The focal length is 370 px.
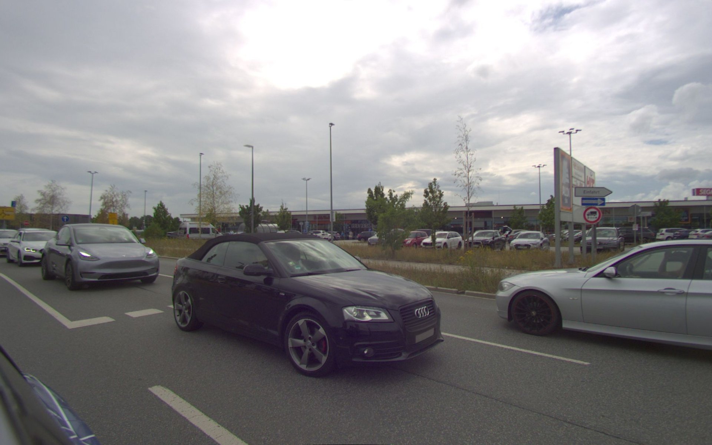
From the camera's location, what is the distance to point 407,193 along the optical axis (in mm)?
18642

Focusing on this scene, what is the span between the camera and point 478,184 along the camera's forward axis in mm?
17611

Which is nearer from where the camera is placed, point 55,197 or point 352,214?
point 55,197

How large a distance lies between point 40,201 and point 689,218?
327 feet

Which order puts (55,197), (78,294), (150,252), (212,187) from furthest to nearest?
1. (55,197)
2. (212,187)
3. (150,252)
4. (78,294)

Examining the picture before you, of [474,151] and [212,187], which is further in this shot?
[212,187]

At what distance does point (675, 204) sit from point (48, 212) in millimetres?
94735

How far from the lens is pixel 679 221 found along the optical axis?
60067mm

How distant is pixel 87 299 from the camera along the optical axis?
7811mm

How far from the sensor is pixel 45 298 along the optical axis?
792 cm

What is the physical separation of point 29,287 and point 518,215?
246ft

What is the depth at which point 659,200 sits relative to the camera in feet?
196

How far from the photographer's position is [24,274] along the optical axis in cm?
1242

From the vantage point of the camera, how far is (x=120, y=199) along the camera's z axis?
42074 mm

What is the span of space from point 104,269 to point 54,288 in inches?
74.4

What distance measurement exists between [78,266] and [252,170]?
1783 centimetres

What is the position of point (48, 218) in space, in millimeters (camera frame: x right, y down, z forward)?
(-40514, -376, 49591)

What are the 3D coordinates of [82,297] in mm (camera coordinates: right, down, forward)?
(-5733, 1595, 7912)

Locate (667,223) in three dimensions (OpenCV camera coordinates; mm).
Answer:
(51108, 257, 59604)

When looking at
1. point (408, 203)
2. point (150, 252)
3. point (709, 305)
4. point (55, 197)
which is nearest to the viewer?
point (709, 305)

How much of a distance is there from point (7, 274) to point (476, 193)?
1862 centimetres

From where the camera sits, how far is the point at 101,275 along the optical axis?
8710 mm

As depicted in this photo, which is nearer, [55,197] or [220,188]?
[220,188]
